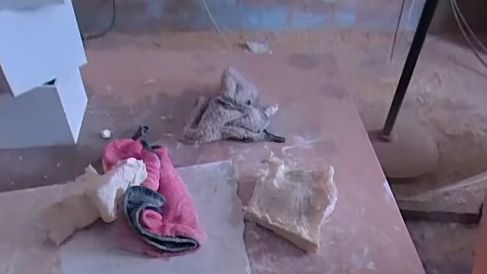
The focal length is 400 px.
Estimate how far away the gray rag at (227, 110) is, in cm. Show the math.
Edges: (181, 140), (285, 139)
Physical span ~ 16.9 cm
Span in pixels = sqrt((285 - 181)**2 + (140 - 139)**2) = 104 px
Depth = focal length * physical span / span in pixels = 400 * 16.9 / 104 = 65.0 cm
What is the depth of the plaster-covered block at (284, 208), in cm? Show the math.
Edges: (331, 165), (293, 243)
Physical span ~ 10.9 cm
Span in pixels = sqrt((331 - 293)**2 + (243 - 165)**2) = 87 px
Depth = focal length * physical span / span in pixels = 400 * 10.9 / 87 = 50.1 cm
